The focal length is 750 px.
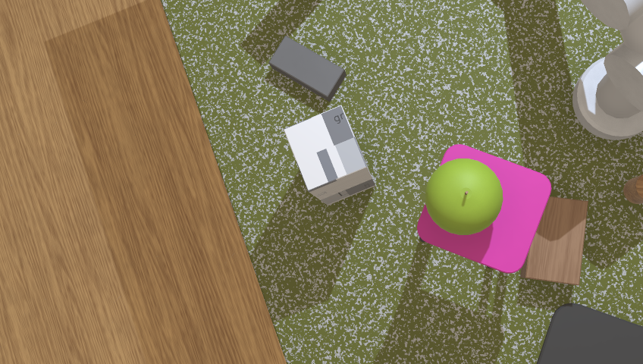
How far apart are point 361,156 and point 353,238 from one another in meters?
0.20

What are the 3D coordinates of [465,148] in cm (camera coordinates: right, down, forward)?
(14.5, -3.4, 75.2)

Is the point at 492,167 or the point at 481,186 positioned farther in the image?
the point at 492,167

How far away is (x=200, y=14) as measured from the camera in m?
1.02

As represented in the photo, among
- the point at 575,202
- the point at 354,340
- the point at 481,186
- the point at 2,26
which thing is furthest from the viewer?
the point at 2,26

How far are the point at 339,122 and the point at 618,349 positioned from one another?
44.3 cm

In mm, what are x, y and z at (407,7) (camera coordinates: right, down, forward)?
(113, -230, 984)

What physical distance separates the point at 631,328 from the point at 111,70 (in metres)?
1.28

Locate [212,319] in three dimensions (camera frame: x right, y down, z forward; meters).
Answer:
(-0.240, 0.303, 1.644)

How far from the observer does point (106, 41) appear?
1747mm

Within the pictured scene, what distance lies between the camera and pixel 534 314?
92.2cm

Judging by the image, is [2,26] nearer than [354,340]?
No

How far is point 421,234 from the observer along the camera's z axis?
0.75m

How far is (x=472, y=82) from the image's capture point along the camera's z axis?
3.158 ft

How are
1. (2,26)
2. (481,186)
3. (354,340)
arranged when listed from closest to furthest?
(481,186) → (354,340) → (2,26)

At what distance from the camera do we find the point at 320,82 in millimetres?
955

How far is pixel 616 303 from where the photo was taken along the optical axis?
91.1cm

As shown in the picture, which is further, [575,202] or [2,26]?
[2,26]

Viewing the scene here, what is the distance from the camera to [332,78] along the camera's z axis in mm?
953

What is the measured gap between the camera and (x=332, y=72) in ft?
3.13

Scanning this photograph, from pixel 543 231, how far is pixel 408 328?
205 mm

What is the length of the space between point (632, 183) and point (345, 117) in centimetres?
36.6

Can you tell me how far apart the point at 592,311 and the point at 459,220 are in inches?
12.65
